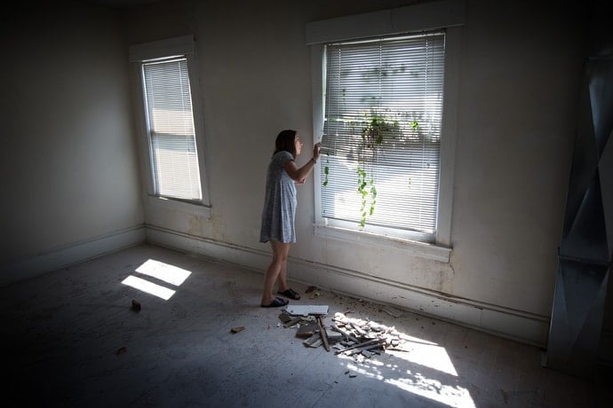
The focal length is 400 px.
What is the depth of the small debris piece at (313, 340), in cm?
328.9
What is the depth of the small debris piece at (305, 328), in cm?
342.0
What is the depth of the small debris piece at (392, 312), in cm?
371.4
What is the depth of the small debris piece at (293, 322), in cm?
358.6
